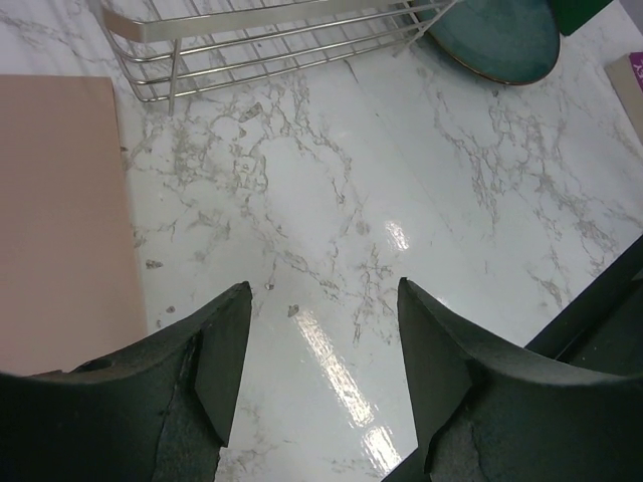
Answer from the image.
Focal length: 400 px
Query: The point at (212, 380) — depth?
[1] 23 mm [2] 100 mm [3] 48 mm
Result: 2
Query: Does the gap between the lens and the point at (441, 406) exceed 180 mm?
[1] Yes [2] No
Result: 2
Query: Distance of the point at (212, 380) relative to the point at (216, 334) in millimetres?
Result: 11 mm
